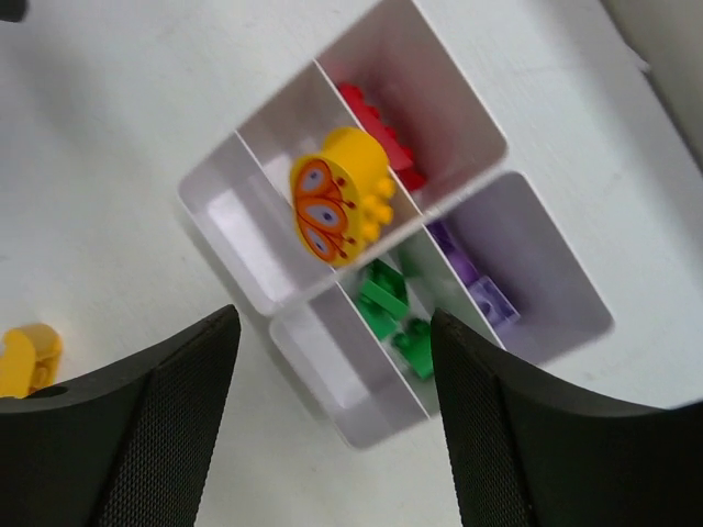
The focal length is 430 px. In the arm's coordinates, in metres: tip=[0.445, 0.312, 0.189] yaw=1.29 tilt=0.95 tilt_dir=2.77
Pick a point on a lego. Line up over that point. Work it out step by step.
Lego: pixel (385, 288)
Where the gripper would land: (314, 304)
Gap right in the image ~ 0.044 m
Gap up in the image ~ 0.013 m
Image right, in the arm's axes = (cos(yaw), sin(yaw)) = (cos(1.29), sin(1.29)) = (0.277, 0.961)
Image up, in the arm's axes = (-sin(yaw), cos(yaw)) = (-0.961, 0.277)
Move = gap right * image right + gap up * image up = 0.044 * (0.277, 0.961) + 0.013 * (-0.961, 0.277) = (0.000, 0.046) m
Target = tip + move = (0.445, 0.312) + (0.000, 0.046) = (0.445, 0.358) m
Distance to move = sqrt(0.000**2 + 0.046**2) = 0.046 m
Lined up already (within 0.02 m)? 0.046 >= 0.02, so no
